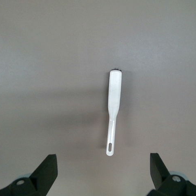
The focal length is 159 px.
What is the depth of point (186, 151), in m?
0.590
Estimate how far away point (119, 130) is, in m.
0.582
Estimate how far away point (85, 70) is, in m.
0.546
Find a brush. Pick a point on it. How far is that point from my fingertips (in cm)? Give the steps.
Where the fingertips would meet: at (103, 156), depth ≈ 16.4 cm
Brush: at (114, 107), depth ≈ 51.6 cm
Ahead = object depth - fingertip depth = 51.6 - 16.4 = 35.2 cm
Right of the fingertips ≈ 1.1 cm
Down from the fingertips ≈ -3.1 cm
Total distance = sqrt(ahead^2 + right^2 + down^2) = sqrt(35.2^2 + 1.1^2 + (-3.1)^2) = 35.4 cm
